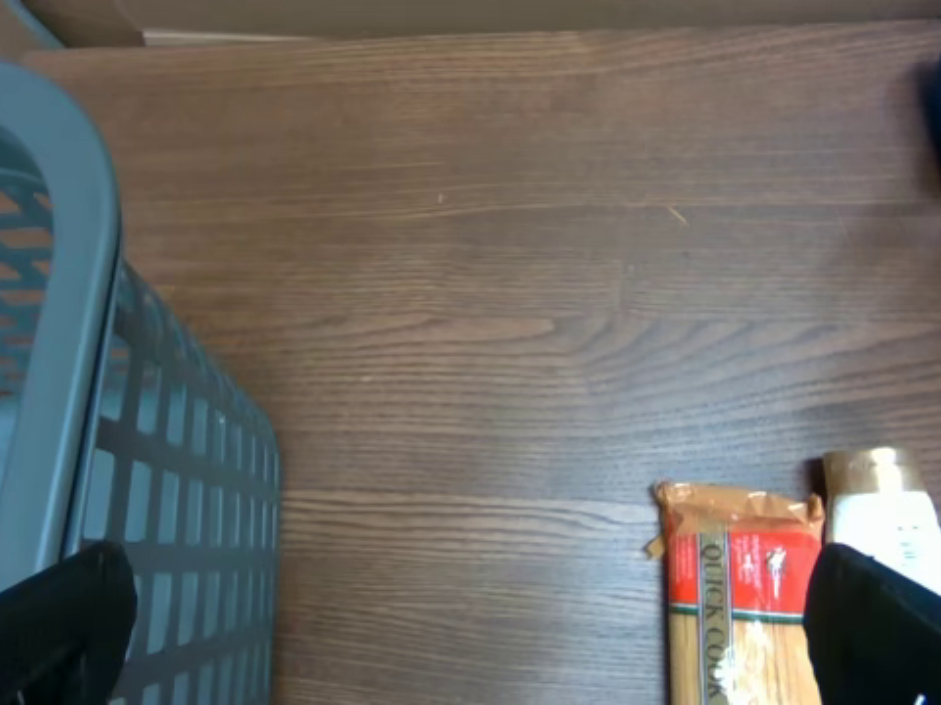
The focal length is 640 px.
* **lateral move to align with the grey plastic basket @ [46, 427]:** 95 millimetres left
